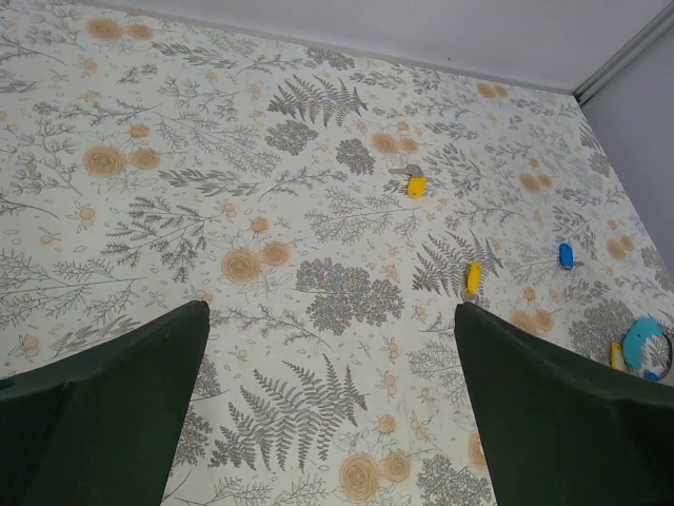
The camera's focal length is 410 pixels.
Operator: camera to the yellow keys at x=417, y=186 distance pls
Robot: 56.5 cm
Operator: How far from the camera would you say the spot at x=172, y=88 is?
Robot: 49.9 cm
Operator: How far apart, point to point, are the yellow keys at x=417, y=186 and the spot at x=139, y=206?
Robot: 34.9 cm
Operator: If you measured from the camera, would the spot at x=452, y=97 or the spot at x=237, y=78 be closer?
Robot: the spot at x=237, y=78
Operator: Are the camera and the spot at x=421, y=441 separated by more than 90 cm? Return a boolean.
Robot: false
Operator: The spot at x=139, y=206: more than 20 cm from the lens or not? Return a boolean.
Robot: true
